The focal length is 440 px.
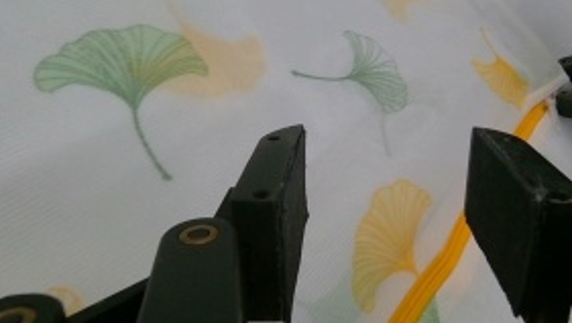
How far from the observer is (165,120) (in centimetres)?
16.3

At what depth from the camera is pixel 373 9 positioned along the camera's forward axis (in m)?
0.24

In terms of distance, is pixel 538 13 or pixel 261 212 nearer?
pixel 261 212

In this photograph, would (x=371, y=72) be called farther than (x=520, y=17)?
No

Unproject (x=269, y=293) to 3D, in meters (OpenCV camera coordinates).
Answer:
(-0.003, 0.024, 0.080)

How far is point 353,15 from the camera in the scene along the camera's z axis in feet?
0.76

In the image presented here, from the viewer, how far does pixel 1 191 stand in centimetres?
13.5

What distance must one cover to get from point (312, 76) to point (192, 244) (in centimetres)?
14.2

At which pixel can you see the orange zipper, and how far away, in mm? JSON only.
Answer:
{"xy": [422, 291], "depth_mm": 173}

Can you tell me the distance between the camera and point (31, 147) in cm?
14.3

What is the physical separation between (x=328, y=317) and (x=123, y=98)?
0.343ft

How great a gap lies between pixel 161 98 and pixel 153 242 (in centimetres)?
5.3

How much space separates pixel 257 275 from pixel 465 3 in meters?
0.27

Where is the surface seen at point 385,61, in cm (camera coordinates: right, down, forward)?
(5.2, -5.2, 22.5)

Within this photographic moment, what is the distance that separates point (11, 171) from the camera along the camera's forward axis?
138 millimetres

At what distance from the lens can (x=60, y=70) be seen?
0.514ft

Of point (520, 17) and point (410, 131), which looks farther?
point (520, 17)

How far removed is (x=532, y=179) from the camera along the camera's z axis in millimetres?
77
